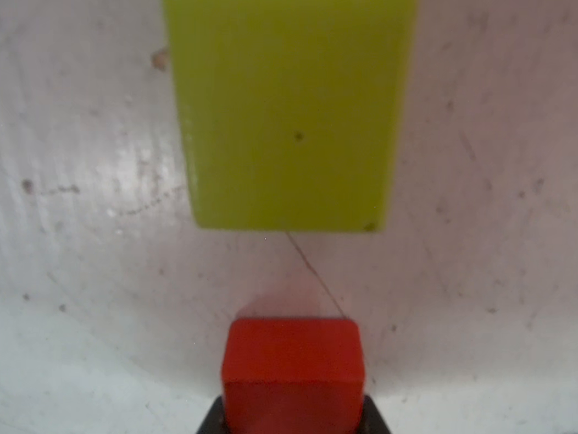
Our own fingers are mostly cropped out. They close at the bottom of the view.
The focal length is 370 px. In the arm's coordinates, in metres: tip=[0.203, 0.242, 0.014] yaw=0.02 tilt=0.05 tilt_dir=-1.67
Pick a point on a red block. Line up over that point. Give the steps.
Red block: at (293, 364)
Going straight down, the gripper lands at: (303, 416)
Error right in the picture ≈ -0.002 m
Error up in the picture ≈ 0.025 m
Picture right, in the arm's axes = (cos(yaw), sin(yaw)) = (cos(0.02), sin(0.02)) = (1.000, 0.020)
Picture up, in the arm's axes = (-sin(yaw), cos(yaw)) = (-0.020, 1.000)
Move = error right * picture right + error up * picture up = -0.002 * (1.000, 0.020) + 0.025 * (-0.020, 1.000) = (-0.003, 0.025) m
Goal = tip + move = (0.203, 0.242) + (-0.003, 0.025) = (0.200, 0.267) m
Length of the move = sqrt((-0.003)^2 + 0.025^2) = 0.025 m
Already lined up (within 0.02 m)? 0.025 >= 0.02, so no
